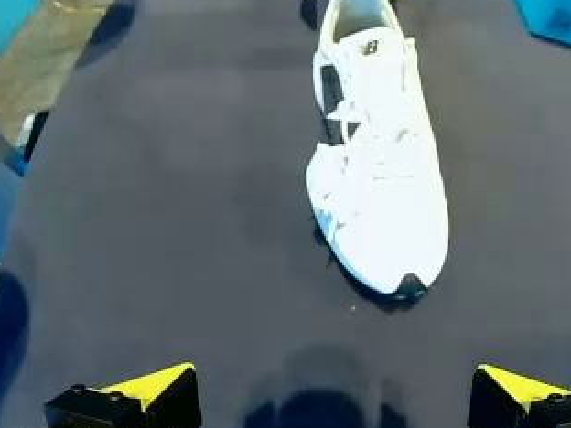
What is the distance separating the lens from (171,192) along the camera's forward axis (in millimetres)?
367

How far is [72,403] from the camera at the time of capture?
3.01 inches

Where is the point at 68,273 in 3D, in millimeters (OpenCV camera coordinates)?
(-224, 57, 347)

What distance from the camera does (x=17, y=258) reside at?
1.182ft

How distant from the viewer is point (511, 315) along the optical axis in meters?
0.28

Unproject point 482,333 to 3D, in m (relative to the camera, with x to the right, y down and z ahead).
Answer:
(0.164, 0.101, 0.283)

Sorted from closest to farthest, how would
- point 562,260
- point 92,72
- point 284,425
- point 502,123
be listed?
point 284,425 < point 562,260 < point 502,123 < point 92,72

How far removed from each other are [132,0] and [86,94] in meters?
0.20

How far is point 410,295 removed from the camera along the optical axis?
0.878 ft

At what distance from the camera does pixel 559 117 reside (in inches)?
14.11

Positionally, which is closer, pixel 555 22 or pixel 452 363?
pixel 452 363

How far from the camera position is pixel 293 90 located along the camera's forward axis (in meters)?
0.40

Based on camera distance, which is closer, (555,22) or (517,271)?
(517,271)

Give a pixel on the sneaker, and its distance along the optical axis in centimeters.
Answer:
(374,141), 28.3 centimeters

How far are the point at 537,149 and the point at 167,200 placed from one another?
38.7 centimetres

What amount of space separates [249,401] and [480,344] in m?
0.20

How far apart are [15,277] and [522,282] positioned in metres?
0.52

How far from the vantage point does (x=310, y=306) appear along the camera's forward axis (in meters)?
0.31
